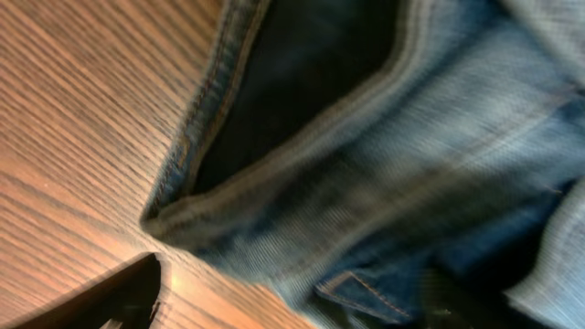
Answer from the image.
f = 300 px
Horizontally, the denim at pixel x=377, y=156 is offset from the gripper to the right.
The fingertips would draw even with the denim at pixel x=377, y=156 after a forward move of 0.9 centimeters.
